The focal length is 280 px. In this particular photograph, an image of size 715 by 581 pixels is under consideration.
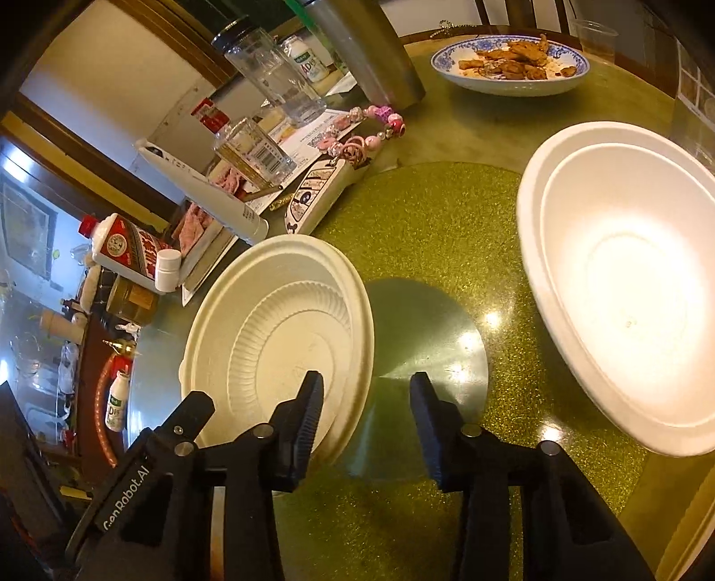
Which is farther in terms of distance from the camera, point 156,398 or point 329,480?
point 156,398

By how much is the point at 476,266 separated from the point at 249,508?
0.153 metres

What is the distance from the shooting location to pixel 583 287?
0.107m

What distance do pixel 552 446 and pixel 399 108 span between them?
308 mm

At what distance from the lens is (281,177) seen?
0.270m

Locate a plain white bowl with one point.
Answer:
(626, 291)

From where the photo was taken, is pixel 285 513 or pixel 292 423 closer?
pixel 292 423

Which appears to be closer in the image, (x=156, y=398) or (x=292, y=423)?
(x=292, y=423)

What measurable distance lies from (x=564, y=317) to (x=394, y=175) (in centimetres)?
17.8

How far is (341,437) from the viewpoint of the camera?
0.306 feet

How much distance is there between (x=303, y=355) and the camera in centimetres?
17.6

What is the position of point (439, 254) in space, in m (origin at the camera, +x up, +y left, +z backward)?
(0.032, -0.046, -0.161)

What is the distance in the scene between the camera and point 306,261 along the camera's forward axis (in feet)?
0.488

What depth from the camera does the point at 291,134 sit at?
0.336m

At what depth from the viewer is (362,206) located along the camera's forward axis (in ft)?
0.675

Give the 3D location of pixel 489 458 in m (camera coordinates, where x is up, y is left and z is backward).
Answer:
(-0.043, -0.035, -0.064)

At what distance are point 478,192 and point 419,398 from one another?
0.462 ft

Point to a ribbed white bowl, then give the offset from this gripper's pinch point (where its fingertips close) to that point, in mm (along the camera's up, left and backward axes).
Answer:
(277,340), offset (13, 63, -60)

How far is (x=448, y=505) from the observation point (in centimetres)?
11.0
